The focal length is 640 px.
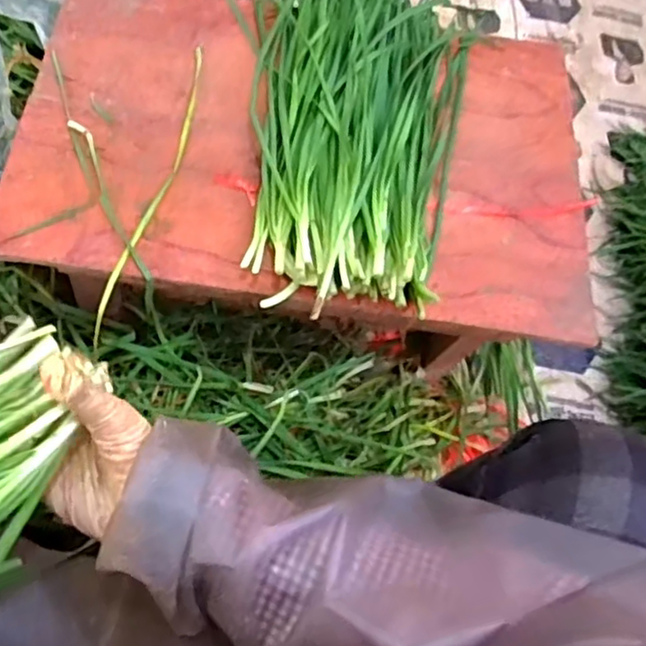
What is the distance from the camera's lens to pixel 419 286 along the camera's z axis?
0.598m

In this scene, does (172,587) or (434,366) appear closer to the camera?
(172,587)

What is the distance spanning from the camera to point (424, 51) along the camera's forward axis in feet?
2.384

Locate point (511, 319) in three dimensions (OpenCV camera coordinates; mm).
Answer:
(168, -7, 646)

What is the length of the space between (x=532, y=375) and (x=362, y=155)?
0.491 meters

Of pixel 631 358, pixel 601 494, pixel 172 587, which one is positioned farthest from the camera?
pixel 631 358

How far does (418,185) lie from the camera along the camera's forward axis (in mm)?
644

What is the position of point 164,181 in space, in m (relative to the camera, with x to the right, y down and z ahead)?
(-0.162, -0.144, 0.617)

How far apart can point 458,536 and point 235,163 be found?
409 mm

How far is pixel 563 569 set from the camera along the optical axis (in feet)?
1.260

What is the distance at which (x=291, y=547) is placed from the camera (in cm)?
37.2

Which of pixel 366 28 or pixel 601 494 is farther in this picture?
pixel 366 28

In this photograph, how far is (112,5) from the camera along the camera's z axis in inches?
26.68

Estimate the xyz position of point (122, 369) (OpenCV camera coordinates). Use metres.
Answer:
(-0.241, 0.054, 0.733)

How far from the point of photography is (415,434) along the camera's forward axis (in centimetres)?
84.8

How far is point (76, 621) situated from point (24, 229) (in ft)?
1.135

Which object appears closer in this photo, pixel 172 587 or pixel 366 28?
pixel 172 587

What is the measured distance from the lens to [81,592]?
45.6cm

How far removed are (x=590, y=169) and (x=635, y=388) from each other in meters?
0.373

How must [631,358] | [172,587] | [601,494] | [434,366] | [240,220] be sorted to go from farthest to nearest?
[631,358] > [434,366] > [240,220] > [601,494] > [172,587]

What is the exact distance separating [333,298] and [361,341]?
0.338m

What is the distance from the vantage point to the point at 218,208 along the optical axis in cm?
62.0

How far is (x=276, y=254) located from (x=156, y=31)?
12.31 inches
